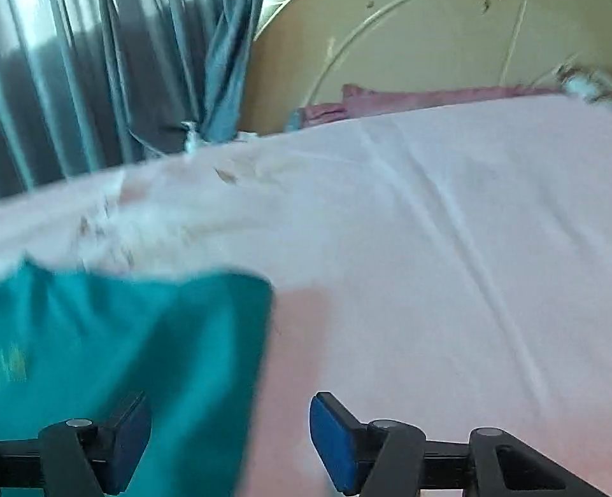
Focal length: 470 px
The z-distance from the camera to the cream round headboard at pixel (454, 33) is 1415 millimeters.
The depth of the spot at (536, 256) is 294 millimeters.
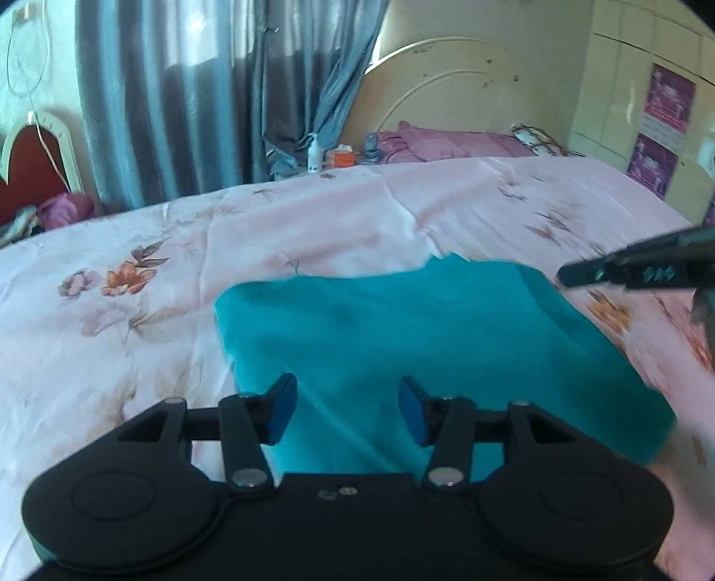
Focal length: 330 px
The z-distance from the camera to the teal garment at pixel (428, 339) is 209 millimeters.
The depth of the headboard at pixel (464, 85) is 1414 millimeters.
